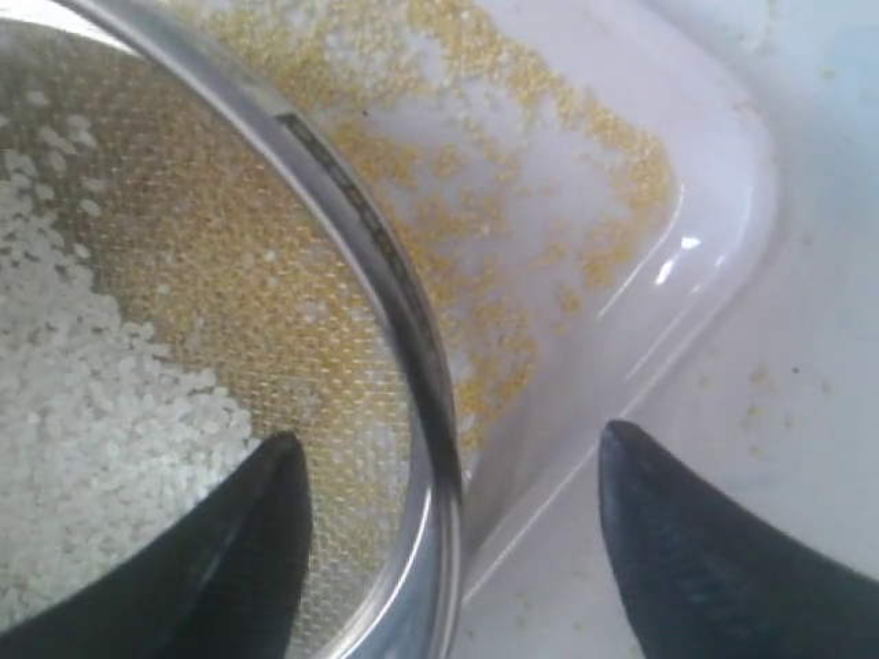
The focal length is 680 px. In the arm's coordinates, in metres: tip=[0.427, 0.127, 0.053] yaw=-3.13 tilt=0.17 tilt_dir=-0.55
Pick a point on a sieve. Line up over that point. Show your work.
Sieve: pixel (234, 234)
Spot straight below the gripper: (467, 396)
Gap right in the image ≈ -0.055 m
Gap up in the image ≈ 0.038 m
Image right, in the arm's axes = (cos(yaw), sin(yaw)) = (cos(-3.13), sin(-3.13)) = (-1.000, -0.012)
Image up, in the arm's axes = (-sin(yaw), cos(yaw)) = (0.012, -1.000)
Move = gap right * image right + gap up * image up = -0.055 * (-1.000, -0.012) + 0.038 * (0.012, -1.000) = (0.055, -0.037) m
Goal = tip + move = (0.427, 0.127) + (0.055, -0.037) = (0.482, 0.090) m
Distance to move = sqrt(0.055^2 + (-0.037)^2) = 0.066 m
Lined up before moving (within 0.02 m)? 0.066 >= 0.02, so no
